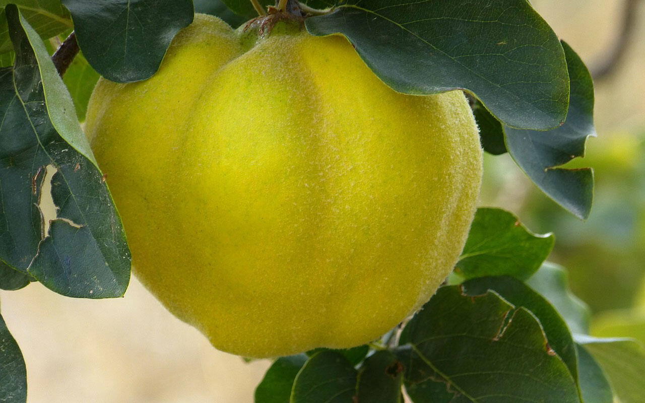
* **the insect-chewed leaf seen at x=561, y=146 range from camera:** 28.3 cm.
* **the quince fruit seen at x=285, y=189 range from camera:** 23.2 cm.
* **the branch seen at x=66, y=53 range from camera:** 25.3 cm.
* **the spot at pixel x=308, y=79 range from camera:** 23.9 cm.
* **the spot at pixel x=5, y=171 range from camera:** 23.0 cm.
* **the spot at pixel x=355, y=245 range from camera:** 23.7 cm.
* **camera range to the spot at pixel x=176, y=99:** 24.1 cm.
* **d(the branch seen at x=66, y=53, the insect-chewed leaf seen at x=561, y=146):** 12.6 cm.
